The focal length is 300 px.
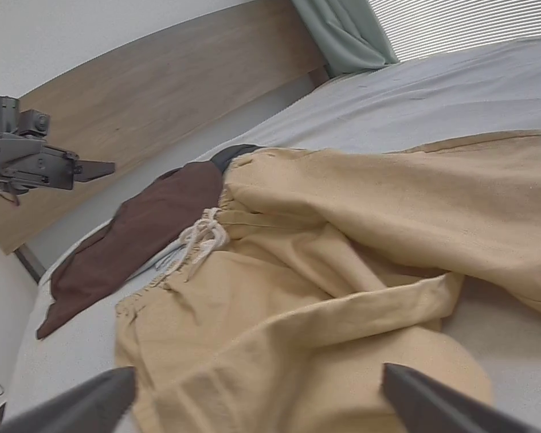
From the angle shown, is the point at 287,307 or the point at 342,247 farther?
the point at 287,307

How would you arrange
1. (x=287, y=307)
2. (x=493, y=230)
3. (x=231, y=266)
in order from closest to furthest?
(x=493, y=230), (x=287, y=307), (x=231, y=266)

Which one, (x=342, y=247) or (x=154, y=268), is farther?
(x=154, y=268)

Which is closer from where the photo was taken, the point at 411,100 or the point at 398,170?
the point at 398,170

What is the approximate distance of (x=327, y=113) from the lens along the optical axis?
70.6 centimetres

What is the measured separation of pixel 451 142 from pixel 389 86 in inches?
20.43

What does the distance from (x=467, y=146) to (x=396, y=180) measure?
0.389ft

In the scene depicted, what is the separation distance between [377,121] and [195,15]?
93.9 cm

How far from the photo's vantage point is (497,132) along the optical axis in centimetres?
26.9

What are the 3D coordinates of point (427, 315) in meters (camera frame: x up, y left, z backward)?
(-0.049, -0.078, -0.134)

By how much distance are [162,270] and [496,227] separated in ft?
1.270

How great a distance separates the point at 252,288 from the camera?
0.261 m

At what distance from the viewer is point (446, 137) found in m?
0.338

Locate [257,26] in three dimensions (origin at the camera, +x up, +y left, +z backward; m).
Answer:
(0.798, 0.049, -1.123)

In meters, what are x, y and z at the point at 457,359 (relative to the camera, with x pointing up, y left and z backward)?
(-0.066, -0.087, -0.117)

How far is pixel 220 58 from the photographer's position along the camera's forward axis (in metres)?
1.051

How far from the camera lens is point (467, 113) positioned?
371 millimetres

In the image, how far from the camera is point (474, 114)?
35.5cm

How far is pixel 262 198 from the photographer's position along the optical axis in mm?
294

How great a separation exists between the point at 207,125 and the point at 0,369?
1054 millimetres

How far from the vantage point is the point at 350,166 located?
314mm

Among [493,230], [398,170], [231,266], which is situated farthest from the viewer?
[231,266]

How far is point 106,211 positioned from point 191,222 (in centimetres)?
60.6
